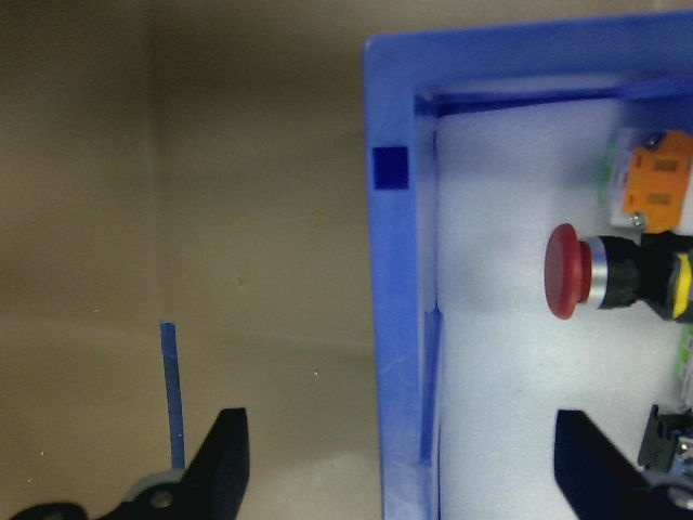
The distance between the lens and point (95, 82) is 10.5 in.
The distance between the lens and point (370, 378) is 10.7 in.
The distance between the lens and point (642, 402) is 8.9 in.
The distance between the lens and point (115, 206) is 11.1 in.
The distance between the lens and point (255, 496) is 12.3 in.
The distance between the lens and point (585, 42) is 4.1 in.
